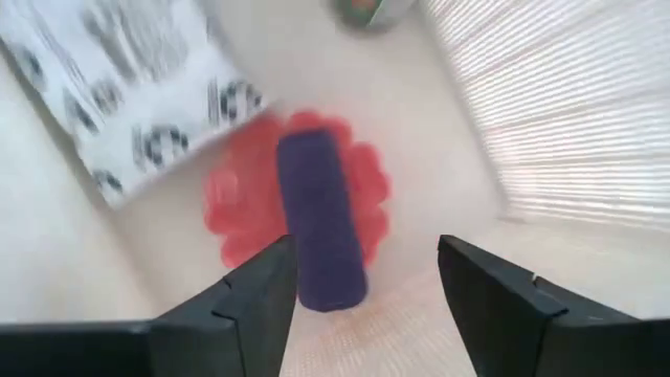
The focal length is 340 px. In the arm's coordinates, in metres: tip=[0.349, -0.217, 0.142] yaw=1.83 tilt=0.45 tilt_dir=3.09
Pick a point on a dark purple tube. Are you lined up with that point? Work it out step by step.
Dark purple tube: at (318, 218)
Going straight down, the gripper lands at: (334, 229)
Gap right in the picture ≈ -0.010 m
Gap up in the picture ≈ 0.007 m
Picture right, in the arm's axes = (cos(yaw), sin(yaw)) = (cos(1.83), sin(1.83)) = (-0.256, 0.967)
Picture up, in the arm's axes = (-sin(yaw), cos(yaw)) = (-0.967, -0.256)
Move = gap right × picture right + gap up × picture up = -0.010 × (-0.256, 0.967) + 0.007 × (-0.967, -0.256) = (-0.004, -0.011) m
New position = tip + move = (0.349, -0.217) + (-0.004, -0.011) = (0.345, -0.228) m
Length of the move = √((-0.004)² + (-0.011)²) = 0.012 m
Lined up (within 0.02 m)? 0.012 < 0.02, so yes
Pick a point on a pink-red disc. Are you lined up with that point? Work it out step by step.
Pink-red disc: at (235, 199)
Going straight down, the gripper lands at: (334, 229)
Gap right in the picture ≈ -0.063 m
Gap up in the picture ≈ 0.019 m
Picture right, in the arm's axes = (cos(yaw), sin(yaw)) = (cos(1.83), sin(1.83)) = (-0.256, 0.967)
Picture up, in the arm's axes = (-sin(yaw), cos(yaw)) = (-0.967, -0.256)
Move = gap right × picture right + gap up × picture up = -0.063 × (-0.256, 0.967) + 0.019 × (-0.967, -0.256) = (-0.002, -0.066) m
New position = tip + move = (0.349, -0.217) + (-0.002, -0.066) = (0.347, -0.283) m
Length of the move = √((-0.002)² + (-0.066)²) = 0.066 m
Lined up (within 0.02 m)? 0.066 ≥ 0.02, so no
